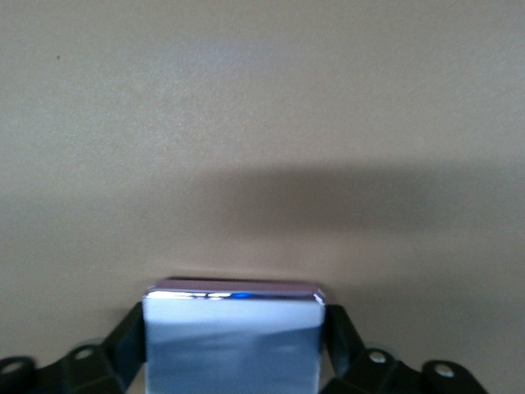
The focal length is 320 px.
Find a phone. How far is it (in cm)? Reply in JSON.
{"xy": [223, 336], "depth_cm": 12.8}
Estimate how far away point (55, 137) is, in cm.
13.8
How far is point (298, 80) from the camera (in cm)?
13.3
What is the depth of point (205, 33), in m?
0.13
